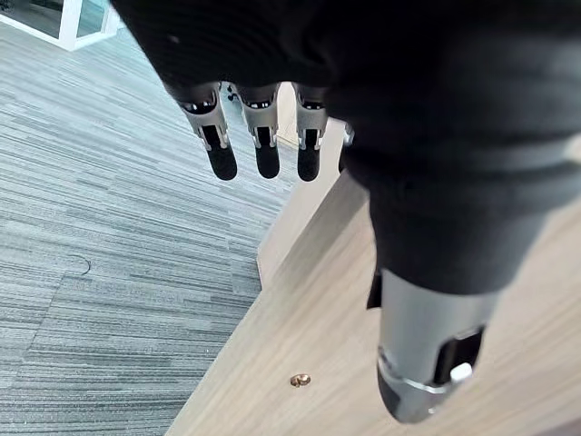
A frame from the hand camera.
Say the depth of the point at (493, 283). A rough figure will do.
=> 5 centimeters.
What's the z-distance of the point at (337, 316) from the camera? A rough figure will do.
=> 11 centimeters.
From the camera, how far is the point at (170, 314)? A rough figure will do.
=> 81 centimeters.
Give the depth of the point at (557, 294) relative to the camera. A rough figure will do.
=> 14 centimeters.
